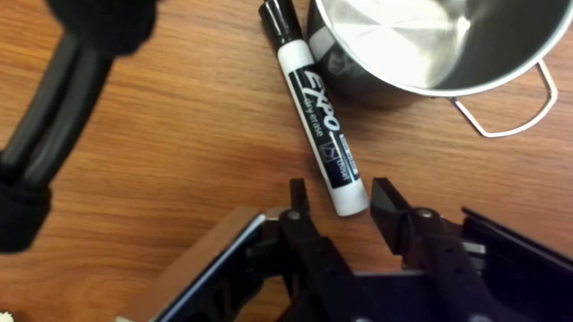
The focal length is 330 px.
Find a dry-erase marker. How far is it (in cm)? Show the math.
Location: (322, 129)
Endpoints: (297, 112), (328, 99)
Size in pixels = sqrt((328 - 297)**2 + (112 - 99)**2) = 34 px
Real size ~ 1.8 cm
Depth = focal length * real size / size in pixels = 330 * 1.8 / 34 = 17.5 cm
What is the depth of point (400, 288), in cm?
8.9
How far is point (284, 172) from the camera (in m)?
0.192
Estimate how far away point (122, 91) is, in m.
0.190
